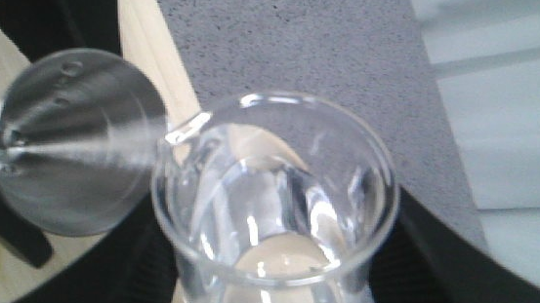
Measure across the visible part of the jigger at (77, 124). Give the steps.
Actual size: about 4.6 cm
Edges: (46, 231), (100, 50)
Size in pixels = sqrt((100 - 46)^2 + (231 - 50)^2) = 189 px
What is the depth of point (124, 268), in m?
0.076
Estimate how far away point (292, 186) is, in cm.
11.4
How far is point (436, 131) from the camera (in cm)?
54.4
